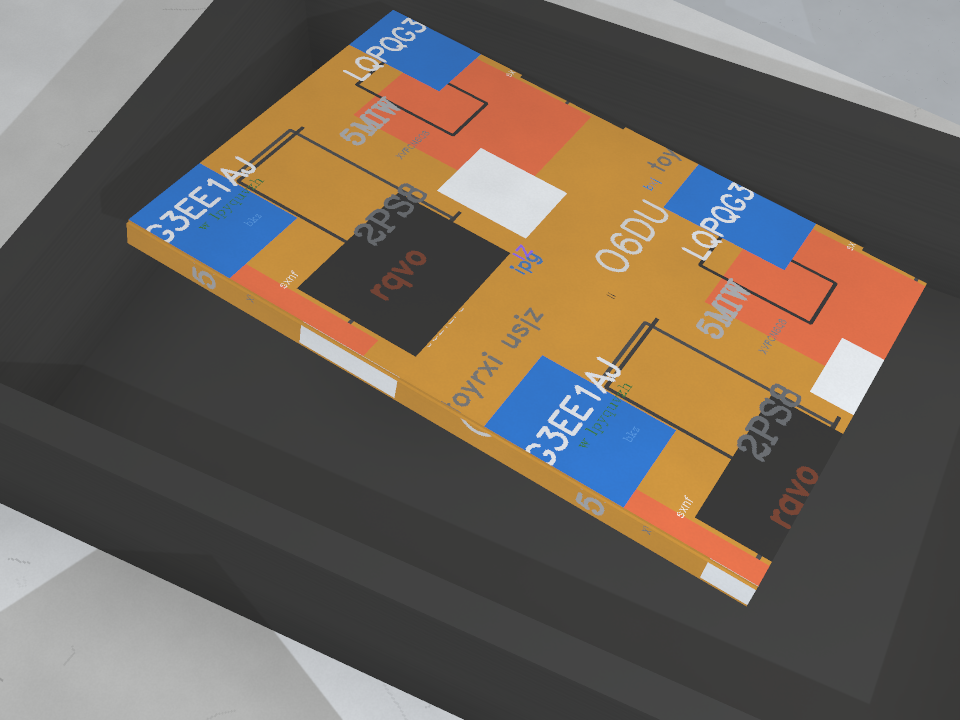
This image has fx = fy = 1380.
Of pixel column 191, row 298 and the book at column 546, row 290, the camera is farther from pixel column 191, row 298.
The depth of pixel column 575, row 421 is 17.1 inches.
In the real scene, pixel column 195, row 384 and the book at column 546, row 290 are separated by 6.1 inches, point to point.
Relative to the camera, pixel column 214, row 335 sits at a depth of 21.7 inches.
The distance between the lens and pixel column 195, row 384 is 21.2 inches.
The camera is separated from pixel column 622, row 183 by 20.2 inches.
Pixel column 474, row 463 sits 20.5 inches from the camera.
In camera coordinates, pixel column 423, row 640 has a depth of 16.8 inches.
